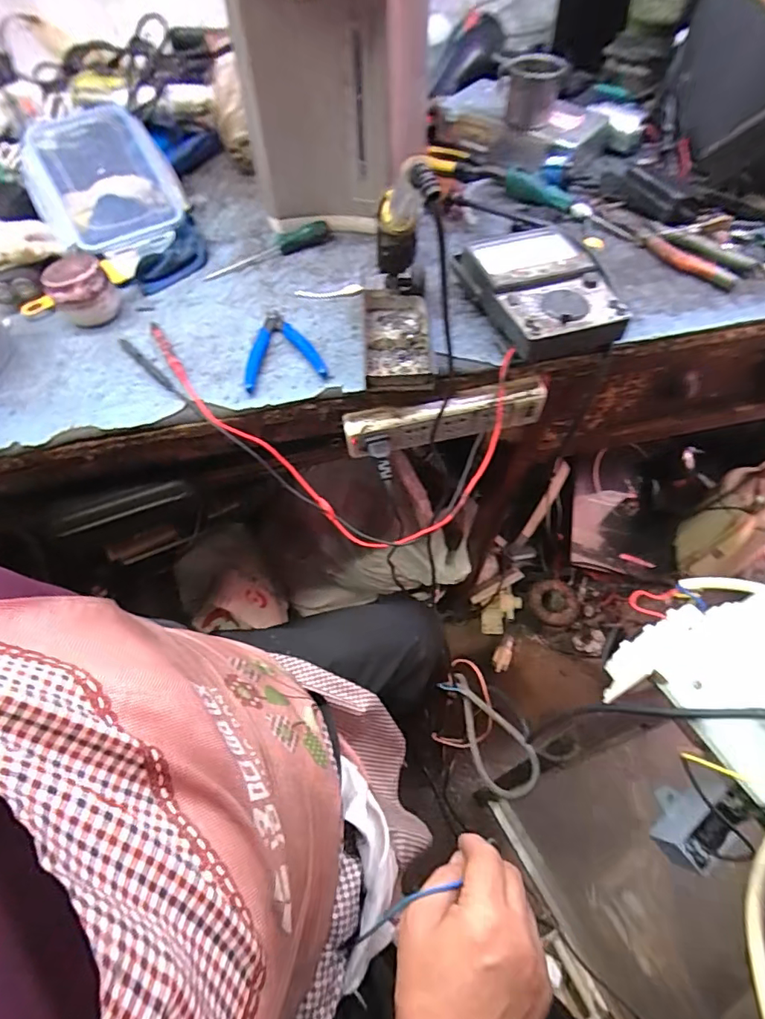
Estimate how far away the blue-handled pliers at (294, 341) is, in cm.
52.2
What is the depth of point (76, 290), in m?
0.51
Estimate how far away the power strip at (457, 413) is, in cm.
54.3
